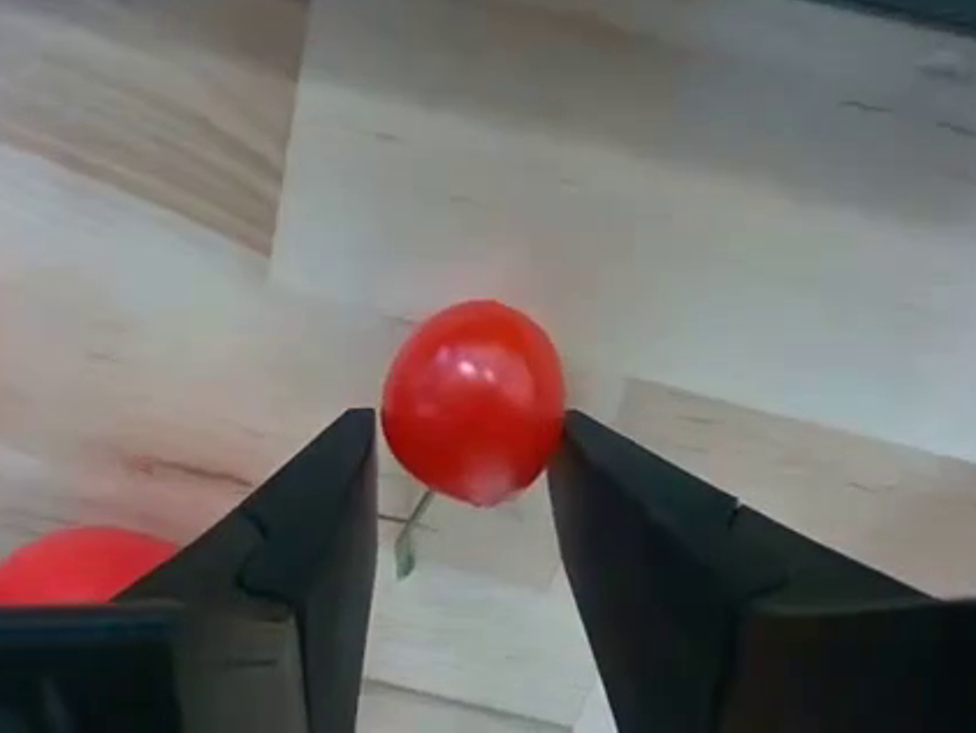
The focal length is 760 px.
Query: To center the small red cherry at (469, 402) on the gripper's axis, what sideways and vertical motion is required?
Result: Left 0.3 cm; up 1.0 cm.
